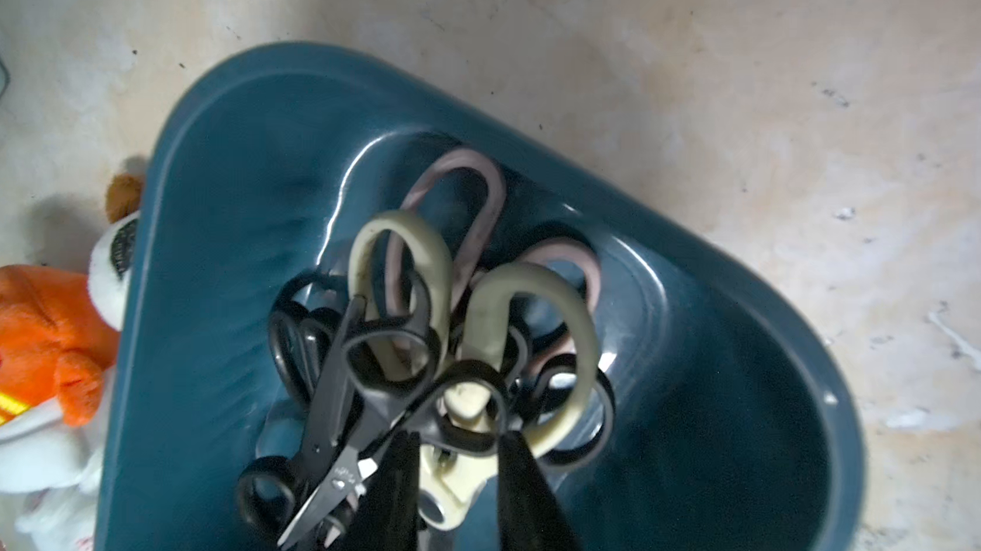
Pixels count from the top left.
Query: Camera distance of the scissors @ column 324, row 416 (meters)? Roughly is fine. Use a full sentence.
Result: The scissors @ column 324, row 416 have a depth from the camera of 0.14m.
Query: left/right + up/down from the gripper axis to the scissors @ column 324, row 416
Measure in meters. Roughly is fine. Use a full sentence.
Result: The sideways and vertical offset from the gripper's axis to the scissors @ column 324, row 416 is 0.04m to the left and 0.03m down.
